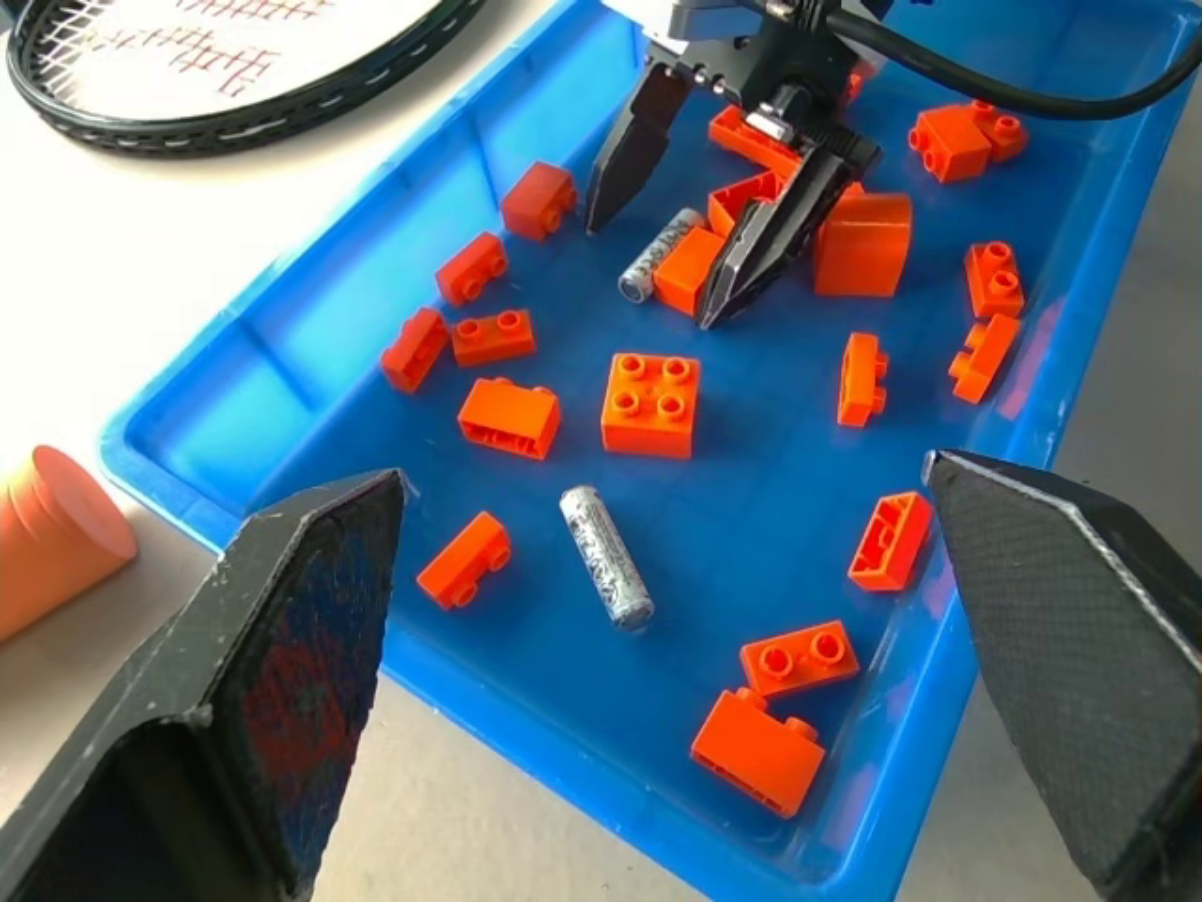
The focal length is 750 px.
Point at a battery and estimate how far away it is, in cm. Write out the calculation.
Location: (660, 256)
Endpoints: (625, 297), (697, 213)
Size in pixels = √((697 - 625)² + (297 - 213)²) = 111 px
Actual size ≈ 4.5 cm
Distance = focal length · actual size / size in pixels = 750 · 4.5 / 111 = 30.4 cm
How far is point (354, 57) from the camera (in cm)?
38.8
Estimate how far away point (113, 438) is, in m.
0.213
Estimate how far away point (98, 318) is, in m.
0.316
